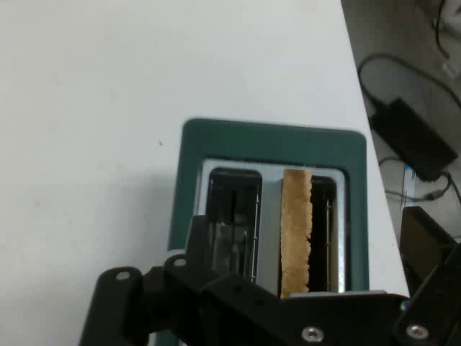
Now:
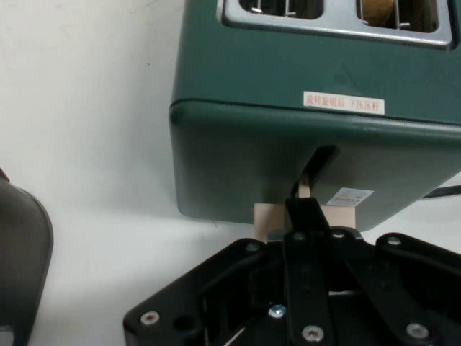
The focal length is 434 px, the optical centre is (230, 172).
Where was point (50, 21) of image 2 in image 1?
[65, 236]
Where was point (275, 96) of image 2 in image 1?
out of view
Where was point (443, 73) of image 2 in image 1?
out of view
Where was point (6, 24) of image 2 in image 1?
[28, 241]
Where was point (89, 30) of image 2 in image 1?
[96, 243]
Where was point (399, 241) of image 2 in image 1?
out of view
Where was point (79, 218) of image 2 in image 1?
out of view
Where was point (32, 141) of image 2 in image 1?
out of view
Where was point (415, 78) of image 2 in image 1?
out of view
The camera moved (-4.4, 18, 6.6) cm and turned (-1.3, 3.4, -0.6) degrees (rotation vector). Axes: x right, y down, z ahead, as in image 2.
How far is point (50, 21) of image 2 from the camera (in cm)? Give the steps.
In image 1: (65, 236)
Lens distortion: small
With the camera's turn undone = (65, 236) rotated by (1.3, -3.4, 0.6) degrees = (35, 226)
Shift in y = 226 - 21 = 205 px
Pixels from centre = 226 - 172 = 54 px
Depth = (focal length × move down - pixels from centre × move ahead) / shift = (434 × 18 - 54 × 6.6) / 205 = (7812 - 356.4) / 205 = 7455.6 / 205 = 36.4 cm
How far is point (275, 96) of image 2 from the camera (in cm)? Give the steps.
In image 1: out of view, so can't triangulate
Depth ≈ 17.2 cm
